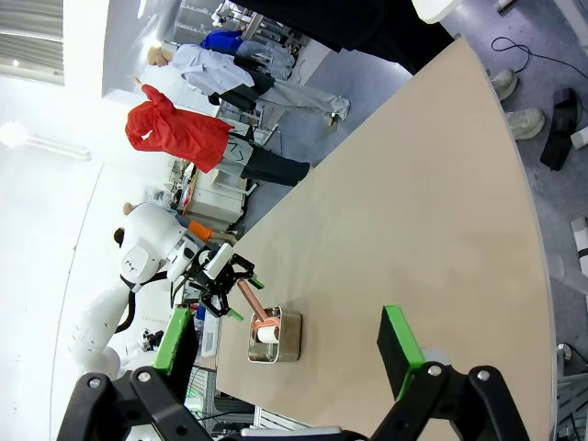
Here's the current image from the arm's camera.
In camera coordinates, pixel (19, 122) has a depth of 3678 mm.
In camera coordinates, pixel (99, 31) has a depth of 2834 mm.
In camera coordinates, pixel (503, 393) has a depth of 77 mm.
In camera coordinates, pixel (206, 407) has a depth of 1862 mm.
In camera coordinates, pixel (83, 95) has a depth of 3677 mm.
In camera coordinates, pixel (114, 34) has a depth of 3040 mm.
